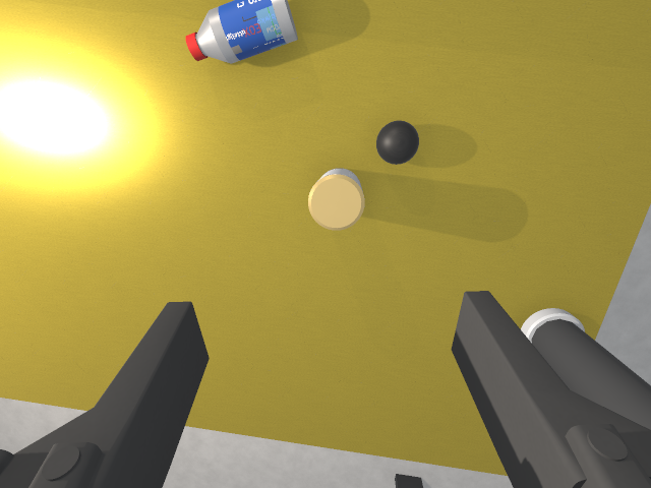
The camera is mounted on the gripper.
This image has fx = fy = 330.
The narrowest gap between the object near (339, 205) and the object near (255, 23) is 16.9 centimetres.
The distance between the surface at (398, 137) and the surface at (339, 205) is 12.4 centimetres.
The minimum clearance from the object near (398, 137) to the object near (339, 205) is 4.2 centimetres.
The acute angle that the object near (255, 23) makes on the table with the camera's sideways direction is 16°.
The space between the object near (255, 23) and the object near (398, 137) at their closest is 15.5 centimetres.
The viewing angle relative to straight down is 17°.
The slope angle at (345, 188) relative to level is 0°.
